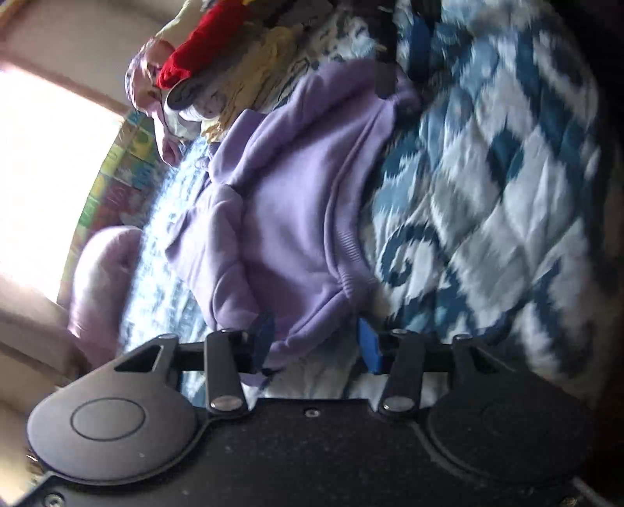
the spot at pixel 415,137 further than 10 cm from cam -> Yes
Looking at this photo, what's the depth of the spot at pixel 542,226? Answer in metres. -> About 0.095 m
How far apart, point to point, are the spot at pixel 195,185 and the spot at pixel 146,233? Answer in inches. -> About 27.3 in
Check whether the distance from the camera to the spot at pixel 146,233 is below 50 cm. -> No
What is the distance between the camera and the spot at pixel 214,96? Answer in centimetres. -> About 45.2 cm
